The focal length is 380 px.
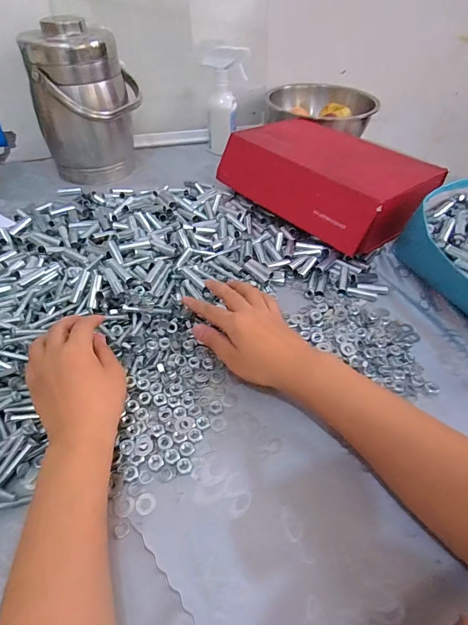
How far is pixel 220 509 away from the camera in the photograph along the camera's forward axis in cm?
30.0

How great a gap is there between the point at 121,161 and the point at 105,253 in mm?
334

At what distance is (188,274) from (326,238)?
0.213m

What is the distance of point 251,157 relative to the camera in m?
0.603

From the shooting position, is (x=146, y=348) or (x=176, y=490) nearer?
(x=176, y=490)

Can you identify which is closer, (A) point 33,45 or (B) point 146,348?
(B) point 146,348

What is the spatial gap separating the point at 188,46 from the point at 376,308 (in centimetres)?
70.4

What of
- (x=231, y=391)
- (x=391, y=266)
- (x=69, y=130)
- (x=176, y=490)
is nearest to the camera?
(x=176, y=490)

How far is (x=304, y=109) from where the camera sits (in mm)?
844

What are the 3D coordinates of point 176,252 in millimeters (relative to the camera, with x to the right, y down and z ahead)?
(-74, -77, 485)

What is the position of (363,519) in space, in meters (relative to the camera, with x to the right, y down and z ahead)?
(0.102, 0.163, 0.298)

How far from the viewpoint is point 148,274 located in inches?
17.88

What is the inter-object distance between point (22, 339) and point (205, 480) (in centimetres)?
23.9

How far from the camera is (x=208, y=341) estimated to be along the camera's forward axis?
38.4cm

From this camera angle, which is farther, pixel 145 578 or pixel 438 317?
pixel 438 317

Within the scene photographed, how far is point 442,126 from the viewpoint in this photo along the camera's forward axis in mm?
1225

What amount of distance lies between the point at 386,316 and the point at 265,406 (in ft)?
0.654

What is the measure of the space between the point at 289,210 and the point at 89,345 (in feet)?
1.222

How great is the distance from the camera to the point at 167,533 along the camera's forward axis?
290mm

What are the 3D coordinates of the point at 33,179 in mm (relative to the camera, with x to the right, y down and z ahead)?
(-383, -255, 722)

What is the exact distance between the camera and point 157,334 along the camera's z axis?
16.55 inches

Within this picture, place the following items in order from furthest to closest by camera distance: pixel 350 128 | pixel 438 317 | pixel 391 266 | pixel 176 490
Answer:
pixel 350 128 > pixel 391 266 > pixel 438 317 > pixel 176 490

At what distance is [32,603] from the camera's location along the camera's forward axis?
8.49 inches
